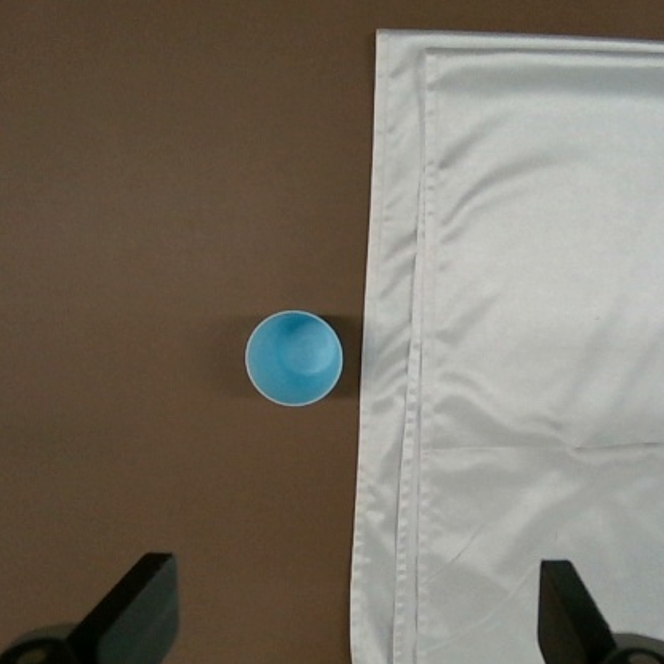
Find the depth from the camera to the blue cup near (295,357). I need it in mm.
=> The estimated depth of the blue cup near (295,357) from the camera is 570 mm.
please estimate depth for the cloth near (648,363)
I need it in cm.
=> The cloth near (648,363) sits 57.5 cm from the camera.
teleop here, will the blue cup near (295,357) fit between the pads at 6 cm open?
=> no
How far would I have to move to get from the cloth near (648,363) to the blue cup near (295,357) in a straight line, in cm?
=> The direct distance between the cloth near (648,363) and the blue cup near (295,357) works out to 32.9 cm.
